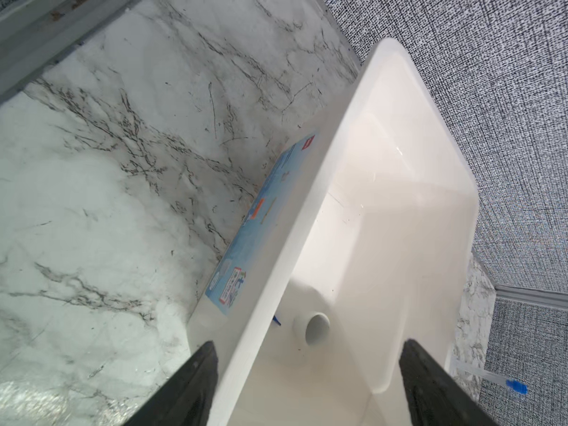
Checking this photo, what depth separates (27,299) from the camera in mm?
212

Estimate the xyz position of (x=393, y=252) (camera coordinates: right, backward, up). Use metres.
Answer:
(0.159, -0.327, -0.054)

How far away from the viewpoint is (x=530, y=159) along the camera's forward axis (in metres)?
0.43

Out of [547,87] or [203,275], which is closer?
[203,275]

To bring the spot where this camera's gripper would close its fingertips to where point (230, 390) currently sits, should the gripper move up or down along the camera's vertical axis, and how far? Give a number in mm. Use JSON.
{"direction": "down", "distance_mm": 27}

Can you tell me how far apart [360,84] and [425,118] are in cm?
11.0

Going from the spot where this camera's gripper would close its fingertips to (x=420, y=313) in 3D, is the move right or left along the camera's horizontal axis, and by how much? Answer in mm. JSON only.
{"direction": "right", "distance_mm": 152}

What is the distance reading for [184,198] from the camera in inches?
10.74

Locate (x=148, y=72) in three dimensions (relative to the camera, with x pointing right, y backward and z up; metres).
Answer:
(-0.136, -0.262, 0.133)

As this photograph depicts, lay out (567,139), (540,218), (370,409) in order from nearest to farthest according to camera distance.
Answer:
(370,409) → (567,139) → (540,218)

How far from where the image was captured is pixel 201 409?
83 millimetres

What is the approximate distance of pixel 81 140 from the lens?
23.4 cm

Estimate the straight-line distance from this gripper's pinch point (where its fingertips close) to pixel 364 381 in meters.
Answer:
0.25

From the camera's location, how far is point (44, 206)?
0.22 metres

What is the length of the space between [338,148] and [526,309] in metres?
1.04

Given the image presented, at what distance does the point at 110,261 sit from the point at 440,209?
38.0 cm

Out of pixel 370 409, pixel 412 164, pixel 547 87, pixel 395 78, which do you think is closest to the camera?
pixel 395 78

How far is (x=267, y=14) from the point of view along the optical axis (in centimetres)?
33.7

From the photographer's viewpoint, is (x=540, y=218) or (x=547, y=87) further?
(x=540, y=218)

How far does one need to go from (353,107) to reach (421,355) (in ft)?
0.49

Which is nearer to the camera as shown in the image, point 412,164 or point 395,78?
point 395,78

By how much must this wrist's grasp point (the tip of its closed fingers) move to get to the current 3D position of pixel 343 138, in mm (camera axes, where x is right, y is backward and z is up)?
(33, -70, 101)

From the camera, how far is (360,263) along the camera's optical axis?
367 millimetres

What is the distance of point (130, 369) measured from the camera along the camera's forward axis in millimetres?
241

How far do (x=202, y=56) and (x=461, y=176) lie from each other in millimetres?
335

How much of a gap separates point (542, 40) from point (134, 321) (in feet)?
2.03

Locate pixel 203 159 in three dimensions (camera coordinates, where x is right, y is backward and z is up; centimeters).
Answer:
(-8.9, -28.5, 5.7)
